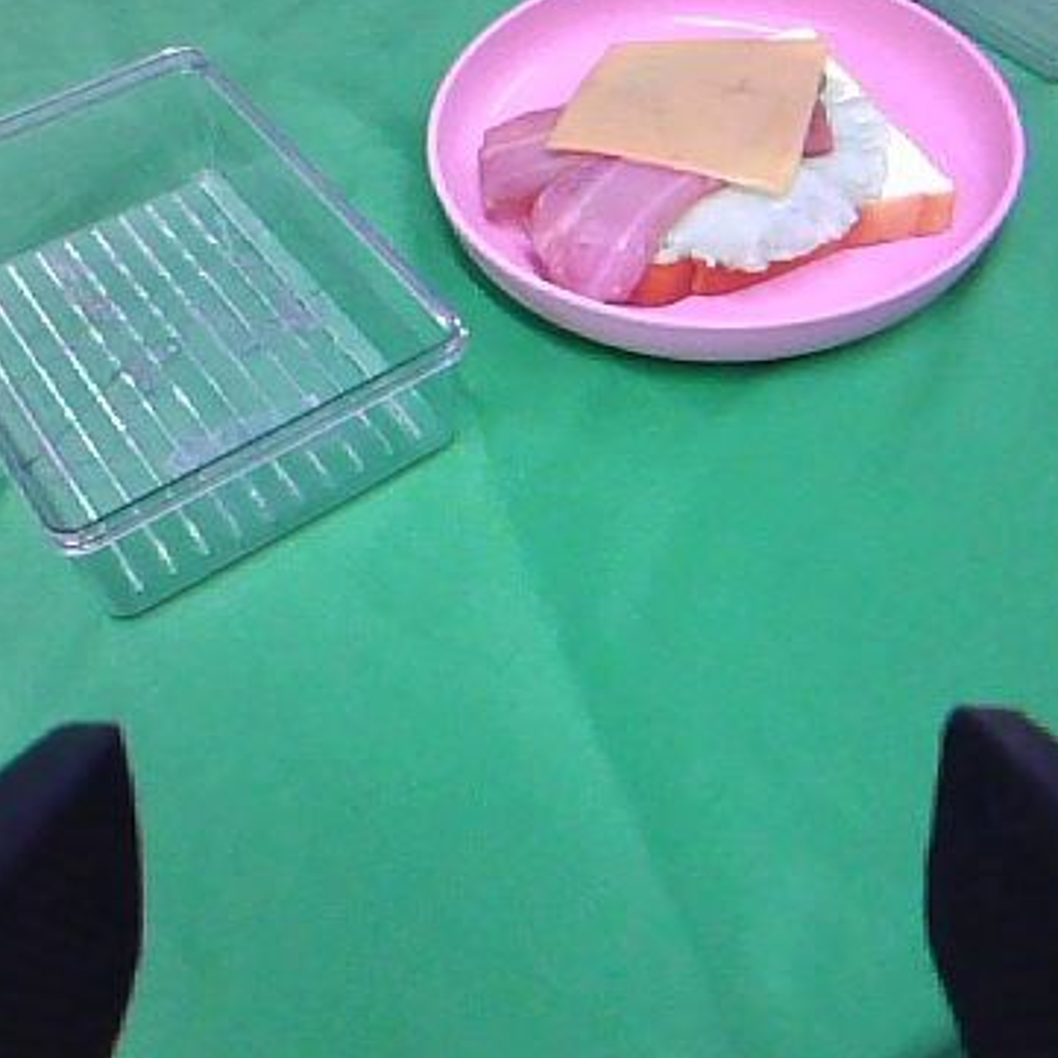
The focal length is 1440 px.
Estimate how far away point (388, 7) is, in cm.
62.9
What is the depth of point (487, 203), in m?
0.517
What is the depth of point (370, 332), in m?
0.492
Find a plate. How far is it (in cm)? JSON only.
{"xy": [529, 60], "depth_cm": 56.9}
